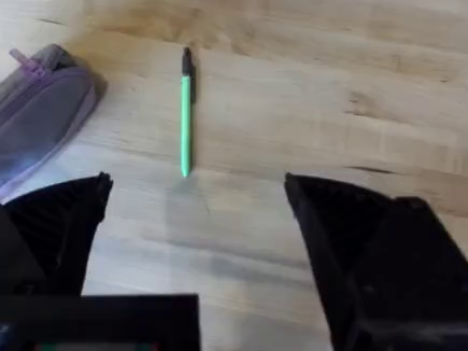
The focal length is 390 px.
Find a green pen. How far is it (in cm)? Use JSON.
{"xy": [186, 115], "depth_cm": 44.4}
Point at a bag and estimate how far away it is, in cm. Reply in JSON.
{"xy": [18, 125], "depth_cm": 36.5}
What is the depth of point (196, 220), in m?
0.440
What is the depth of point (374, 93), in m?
0.446
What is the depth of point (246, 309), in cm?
43.2
